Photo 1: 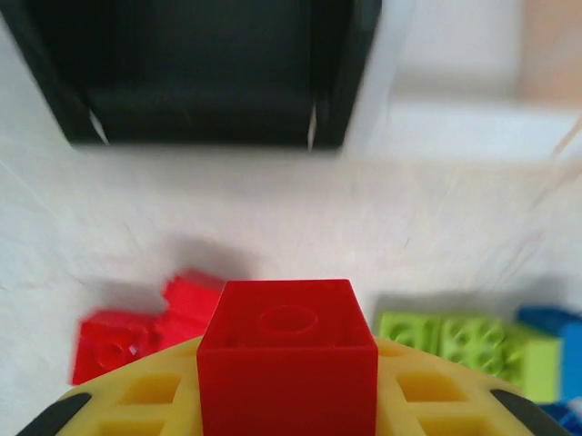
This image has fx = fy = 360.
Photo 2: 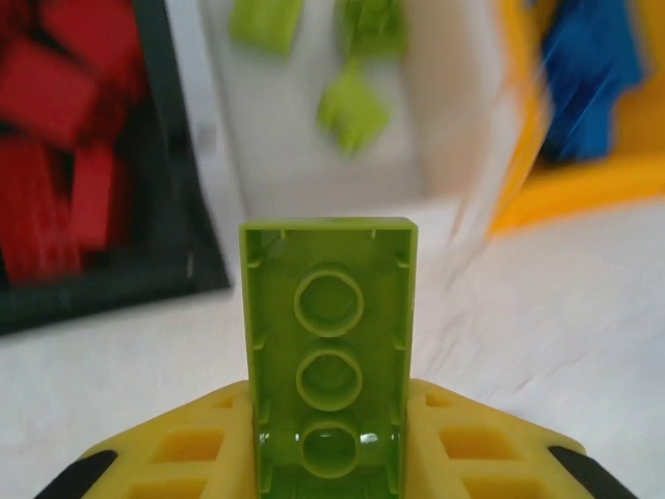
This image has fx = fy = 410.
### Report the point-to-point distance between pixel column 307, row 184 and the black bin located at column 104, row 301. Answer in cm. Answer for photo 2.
About 11.2 centimeters

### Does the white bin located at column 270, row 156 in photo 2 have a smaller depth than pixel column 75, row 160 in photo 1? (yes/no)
No

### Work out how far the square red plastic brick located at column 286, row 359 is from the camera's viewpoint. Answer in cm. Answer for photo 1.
About 5.6 centimeters

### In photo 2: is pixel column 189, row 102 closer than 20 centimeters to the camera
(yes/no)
Yes

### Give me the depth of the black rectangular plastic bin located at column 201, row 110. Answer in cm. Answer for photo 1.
About 14.5 centimeters

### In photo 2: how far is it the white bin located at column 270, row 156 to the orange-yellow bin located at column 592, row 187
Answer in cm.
About 16.1 centimeters

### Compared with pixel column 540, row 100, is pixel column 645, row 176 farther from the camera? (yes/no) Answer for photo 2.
Yes

